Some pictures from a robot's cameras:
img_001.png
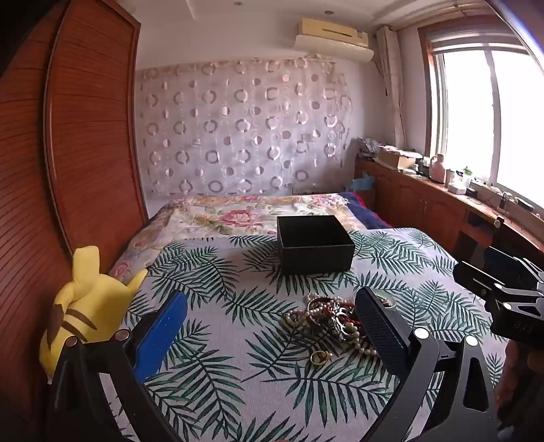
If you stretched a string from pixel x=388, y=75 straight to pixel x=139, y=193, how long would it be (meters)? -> 2.60
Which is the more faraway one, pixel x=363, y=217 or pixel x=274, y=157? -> pixel x=274, y=157
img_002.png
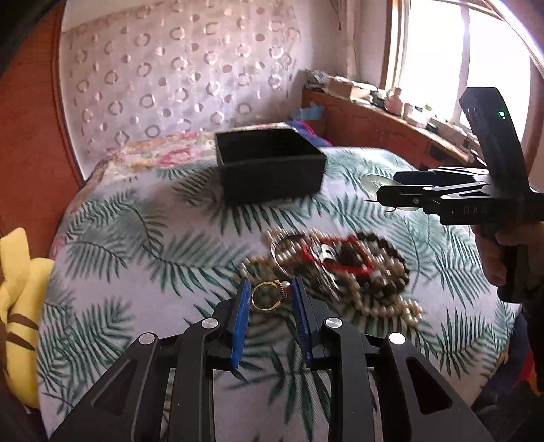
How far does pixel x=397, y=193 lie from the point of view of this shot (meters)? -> 0.15
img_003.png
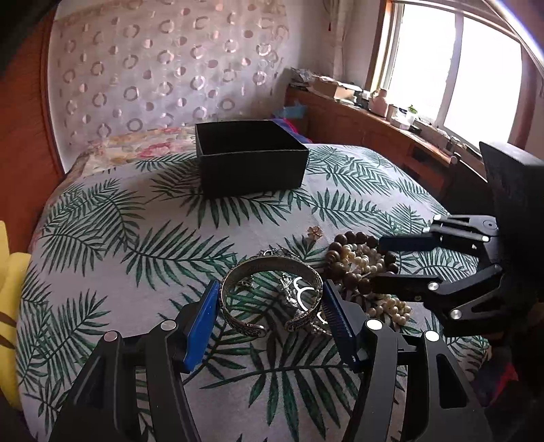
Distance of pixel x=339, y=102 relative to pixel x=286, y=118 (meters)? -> 0.52
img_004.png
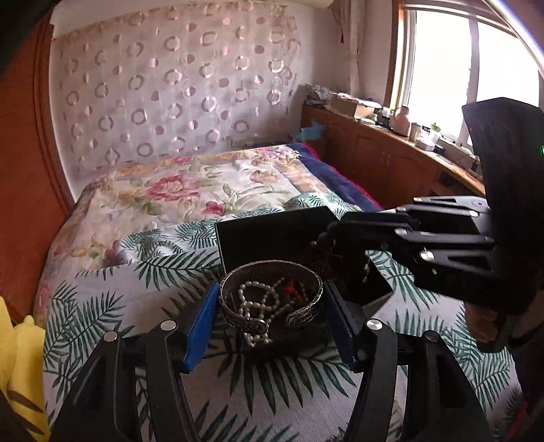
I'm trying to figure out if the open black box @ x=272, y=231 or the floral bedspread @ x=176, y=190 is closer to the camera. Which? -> open black box
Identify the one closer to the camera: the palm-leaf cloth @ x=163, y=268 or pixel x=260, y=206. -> palm-leaf cloth @ x=163, y=268
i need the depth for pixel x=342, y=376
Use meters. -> 0.14
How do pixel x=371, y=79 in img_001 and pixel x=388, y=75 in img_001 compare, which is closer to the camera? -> pixel x=388, y=75 in img_001
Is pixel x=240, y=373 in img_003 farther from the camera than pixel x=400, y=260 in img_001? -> nope
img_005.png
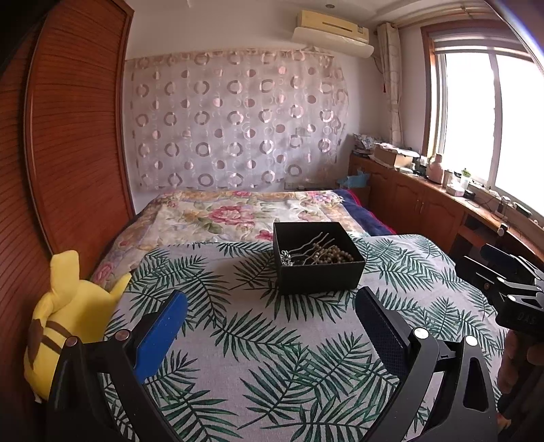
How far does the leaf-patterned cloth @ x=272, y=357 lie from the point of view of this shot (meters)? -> 0.21
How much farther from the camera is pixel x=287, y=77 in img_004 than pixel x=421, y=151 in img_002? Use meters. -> 0.60
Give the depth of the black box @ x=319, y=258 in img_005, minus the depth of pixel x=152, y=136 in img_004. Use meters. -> -1.16
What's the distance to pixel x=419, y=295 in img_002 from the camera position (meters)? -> 0.17
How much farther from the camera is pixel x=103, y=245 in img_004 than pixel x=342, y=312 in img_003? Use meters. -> 0.47
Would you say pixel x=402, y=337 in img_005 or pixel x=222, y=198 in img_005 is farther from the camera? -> pixel x=222, y=198 in img_005
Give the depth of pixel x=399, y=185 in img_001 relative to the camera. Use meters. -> 1.56
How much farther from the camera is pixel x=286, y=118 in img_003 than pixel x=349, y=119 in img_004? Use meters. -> 0.27
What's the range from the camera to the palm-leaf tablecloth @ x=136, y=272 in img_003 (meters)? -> 0.15
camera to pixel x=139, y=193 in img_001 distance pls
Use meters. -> 1.17
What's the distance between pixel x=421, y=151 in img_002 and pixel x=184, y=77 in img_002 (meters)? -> 2.01
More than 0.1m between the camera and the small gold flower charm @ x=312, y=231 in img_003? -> yep
